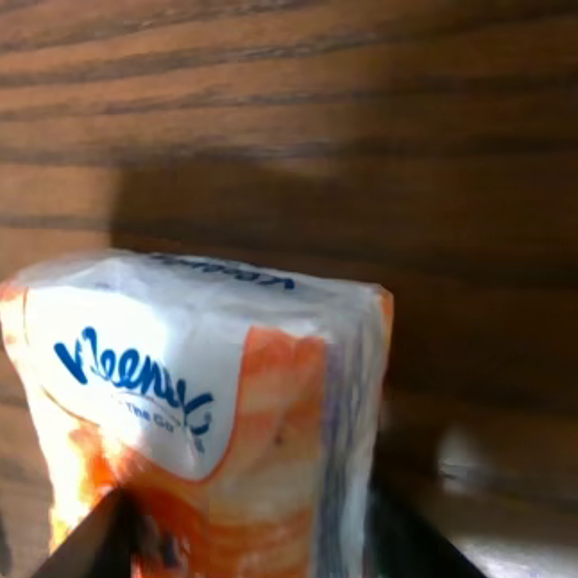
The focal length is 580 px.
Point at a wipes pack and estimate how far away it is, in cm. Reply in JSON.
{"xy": [199, 364], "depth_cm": 6.9}
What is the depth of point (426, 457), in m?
0.090
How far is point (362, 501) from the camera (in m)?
0.082
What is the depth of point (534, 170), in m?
0.072
